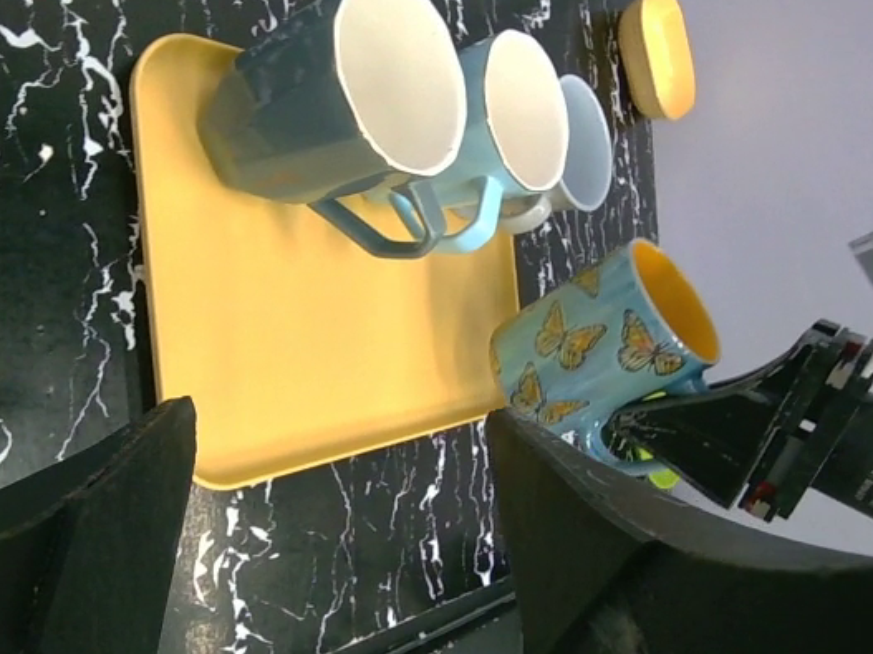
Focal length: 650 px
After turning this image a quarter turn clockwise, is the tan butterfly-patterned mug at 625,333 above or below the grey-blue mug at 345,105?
below
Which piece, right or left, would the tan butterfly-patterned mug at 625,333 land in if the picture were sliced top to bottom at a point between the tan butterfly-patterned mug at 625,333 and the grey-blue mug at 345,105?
right
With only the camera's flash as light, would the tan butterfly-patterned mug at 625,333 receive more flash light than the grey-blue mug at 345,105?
no
